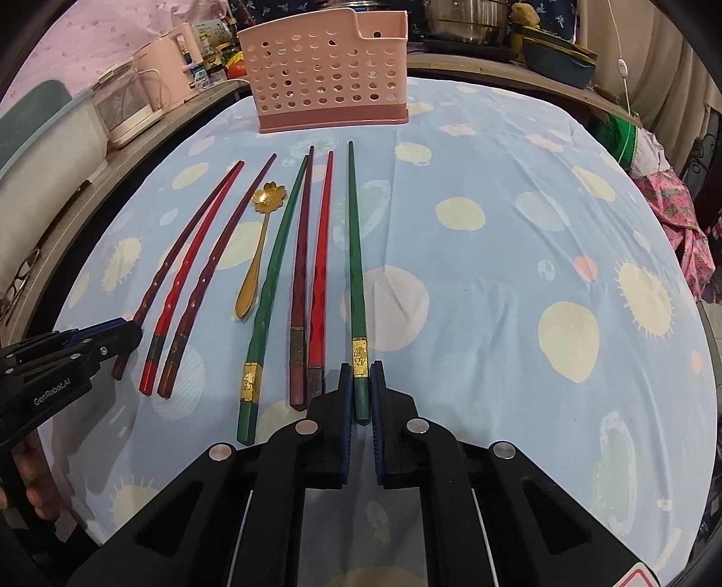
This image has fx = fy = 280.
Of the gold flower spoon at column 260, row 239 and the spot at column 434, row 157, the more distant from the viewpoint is the spot at column 434, row 157.
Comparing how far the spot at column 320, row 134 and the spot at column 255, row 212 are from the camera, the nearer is the spot at column 255, row 212.
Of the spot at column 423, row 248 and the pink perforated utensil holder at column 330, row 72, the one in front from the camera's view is the spot at column 423, row 248.
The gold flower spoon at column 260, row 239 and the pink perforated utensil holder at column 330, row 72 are 20 cm apart.
